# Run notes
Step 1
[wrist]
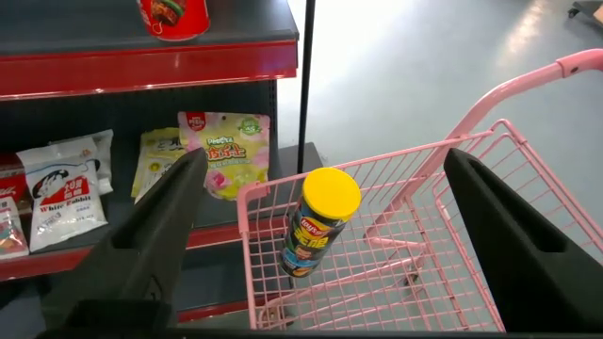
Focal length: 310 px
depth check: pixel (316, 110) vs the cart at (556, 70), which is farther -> pixel (316, 110)
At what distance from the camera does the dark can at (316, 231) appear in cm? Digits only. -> 37.4
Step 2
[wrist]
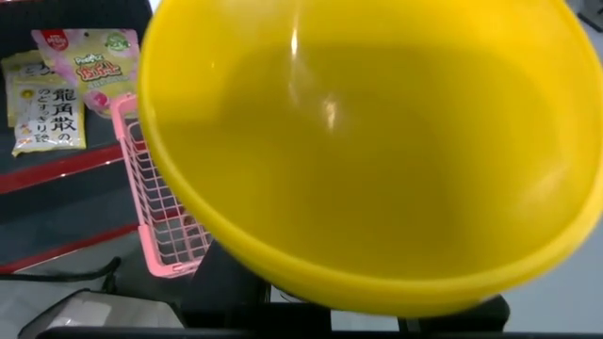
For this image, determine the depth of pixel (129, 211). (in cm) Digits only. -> 103.0
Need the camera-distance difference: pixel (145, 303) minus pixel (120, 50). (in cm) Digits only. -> 26.1
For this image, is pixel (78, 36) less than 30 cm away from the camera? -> no
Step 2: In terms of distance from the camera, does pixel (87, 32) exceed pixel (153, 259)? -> yes
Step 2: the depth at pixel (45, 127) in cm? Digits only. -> 65.3
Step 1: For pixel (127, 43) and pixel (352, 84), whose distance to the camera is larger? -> pixel (352, 84)
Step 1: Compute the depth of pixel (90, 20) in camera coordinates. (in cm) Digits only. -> 32.8
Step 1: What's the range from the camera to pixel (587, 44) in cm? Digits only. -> 204.8
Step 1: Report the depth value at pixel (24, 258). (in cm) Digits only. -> 59.4
